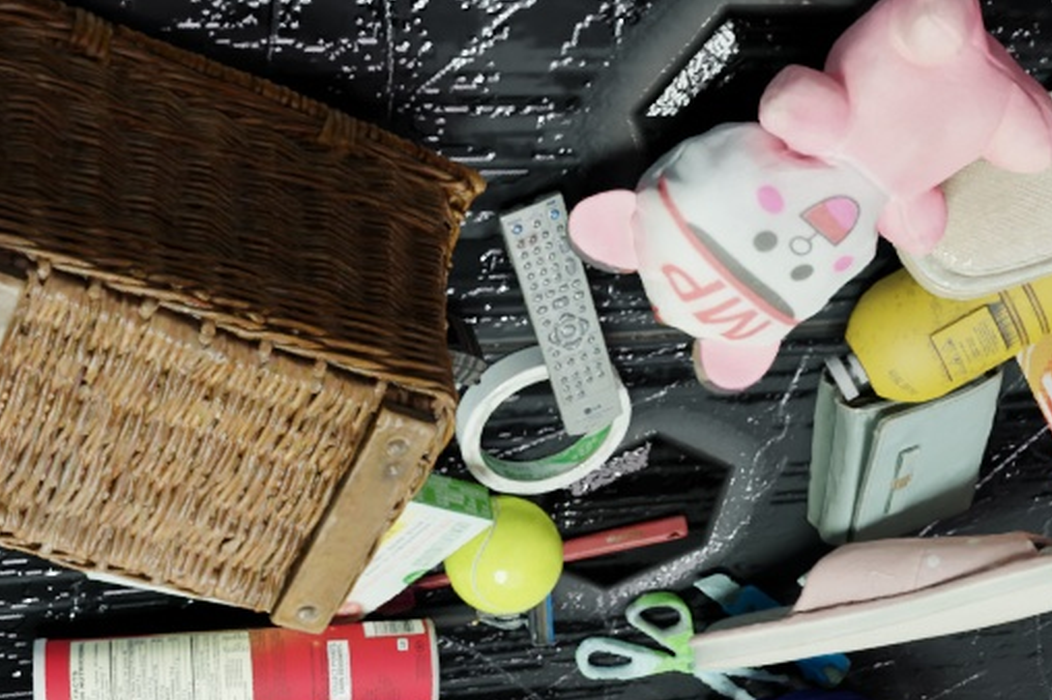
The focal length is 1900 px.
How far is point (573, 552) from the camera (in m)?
1.085
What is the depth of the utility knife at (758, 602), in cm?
121.6
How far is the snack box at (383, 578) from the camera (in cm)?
98.0
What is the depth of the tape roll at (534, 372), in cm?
100.6
